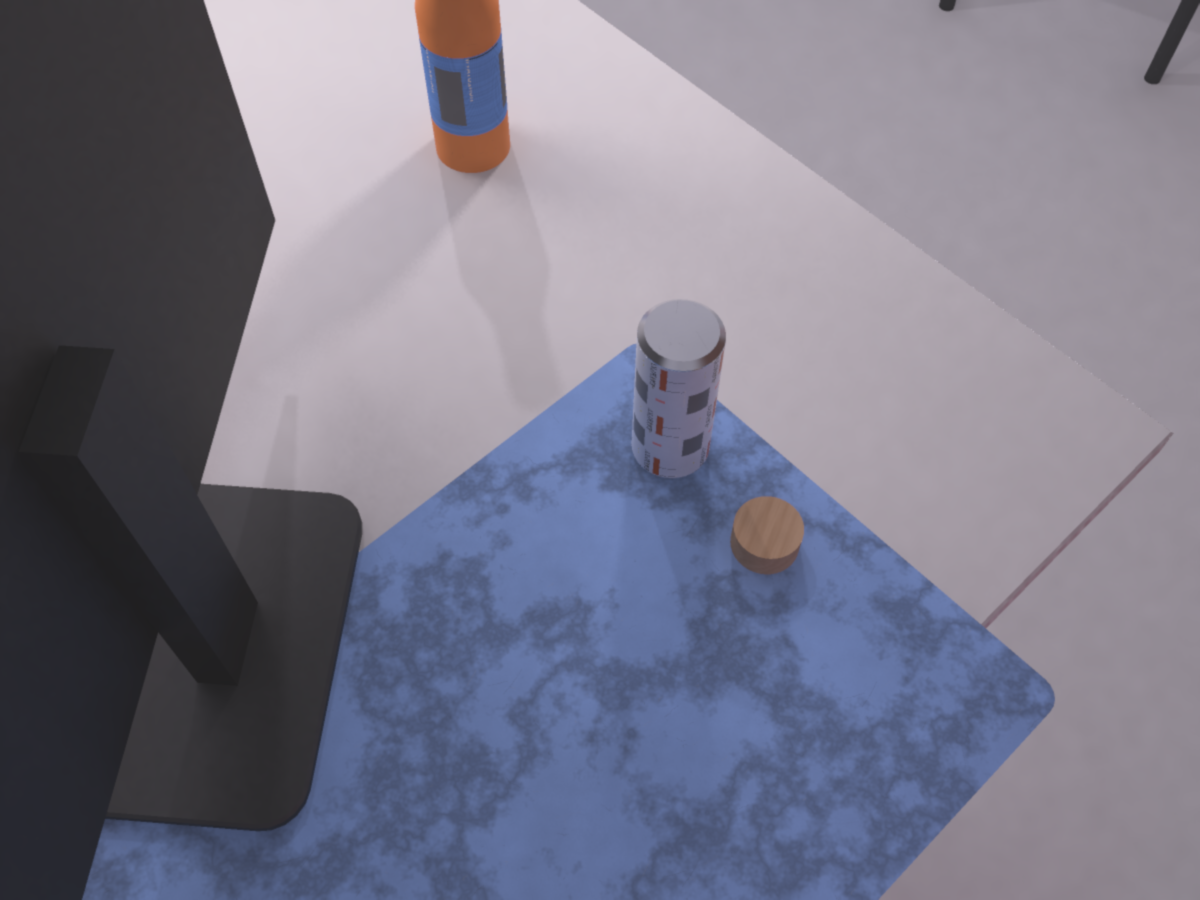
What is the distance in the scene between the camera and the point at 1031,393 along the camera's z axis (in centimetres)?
87.0

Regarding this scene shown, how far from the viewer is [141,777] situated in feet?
2.348

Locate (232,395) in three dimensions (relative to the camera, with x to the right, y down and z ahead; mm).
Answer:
(-258, -38, 867)

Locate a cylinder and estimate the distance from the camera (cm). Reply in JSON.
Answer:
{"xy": [766, 535], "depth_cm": 78.4}

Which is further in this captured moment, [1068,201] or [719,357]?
[1068,201]

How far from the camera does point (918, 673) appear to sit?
761mm

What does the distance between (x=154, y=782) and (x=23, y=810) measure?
0.174 meters

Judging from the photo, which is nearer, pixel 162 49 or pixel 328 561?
pixel 162 49

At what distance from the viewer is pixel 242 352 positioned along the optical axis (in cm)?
88.6

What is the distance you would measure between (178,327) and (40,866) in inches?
11.21

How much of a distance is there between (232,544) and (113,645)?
0.173 metres

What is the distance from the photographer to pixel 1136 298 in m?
1.893

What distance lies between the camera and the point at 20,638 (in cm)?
53.0

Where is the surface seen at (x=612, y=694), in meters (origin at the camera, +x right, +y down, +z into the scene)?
(0.008, 0.149, 0.753)

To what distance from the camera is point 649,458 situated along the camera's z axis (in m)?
0.815

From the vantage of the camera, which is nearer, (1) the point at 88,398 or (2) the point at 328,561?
(1) the point at 88,398

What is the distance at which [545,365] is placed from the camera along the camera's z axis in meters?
0.881

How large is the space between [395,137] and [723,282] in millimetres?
298
